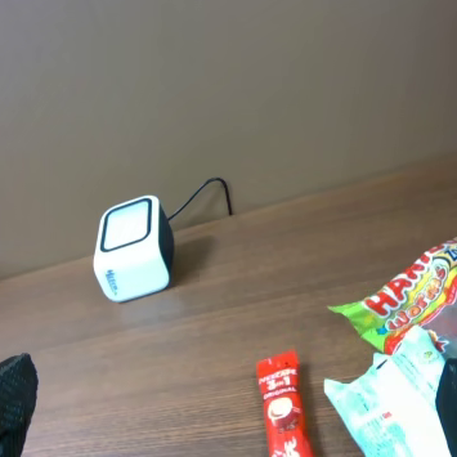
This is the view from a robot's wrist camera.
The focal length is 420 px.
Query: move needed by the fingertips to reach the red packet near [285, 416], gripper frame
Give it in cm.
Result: Right 3.2 cm, then down 16.2 cm, then forward 12.9 cm
